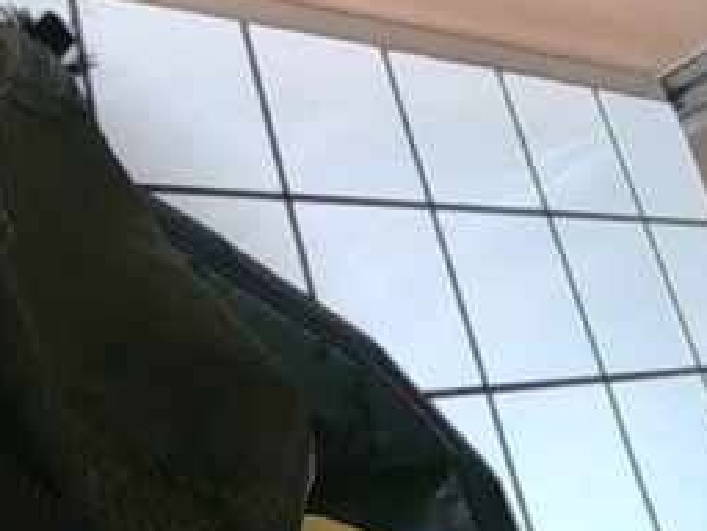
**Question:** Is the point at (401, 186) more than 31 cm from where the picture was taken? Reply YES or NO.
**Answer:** YES

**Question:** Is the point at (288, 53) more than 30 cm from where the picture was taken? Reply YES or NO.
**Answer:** YES

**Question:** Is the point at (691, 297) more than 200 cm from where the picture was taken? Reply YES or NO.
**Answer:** NO

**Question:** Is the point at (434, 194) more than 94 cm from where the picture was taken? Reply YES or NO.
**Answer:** NO

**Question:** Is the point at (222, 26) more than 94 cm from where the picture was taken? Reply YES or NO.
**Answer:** NO

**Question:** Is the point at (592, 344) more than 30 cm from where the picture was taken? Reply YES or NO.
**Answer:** YES

